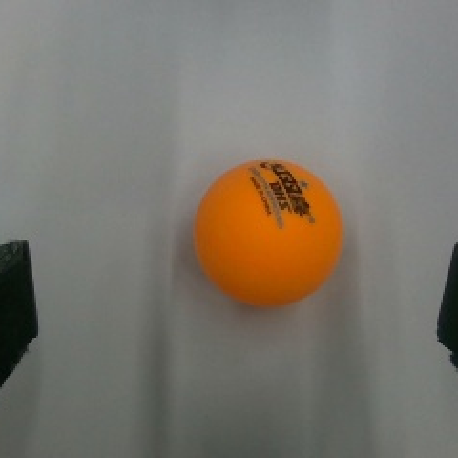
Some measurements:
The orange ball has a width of 1.5 inches.
